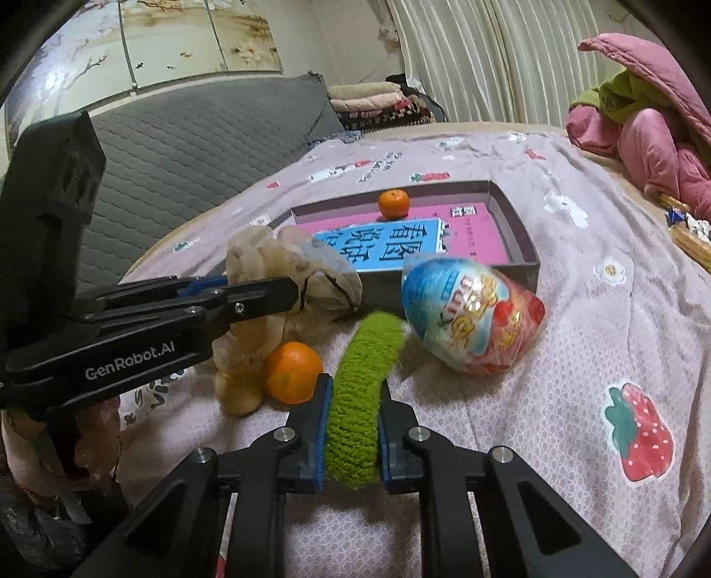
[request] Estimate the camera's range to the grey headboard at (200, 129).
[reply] About 72.9 cm.
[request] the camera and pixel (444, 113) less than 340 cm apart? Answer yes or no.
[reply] Yes.
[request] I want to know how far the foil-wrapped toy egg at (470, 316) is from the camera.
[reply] About 10.8 cm.
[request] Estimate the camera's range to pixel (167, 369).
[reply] About 7.1 cm.
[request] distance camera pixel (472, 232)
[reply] About 24.0 cm.
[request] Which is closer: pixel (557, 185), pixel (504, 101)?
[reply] Pixel (557, 185).
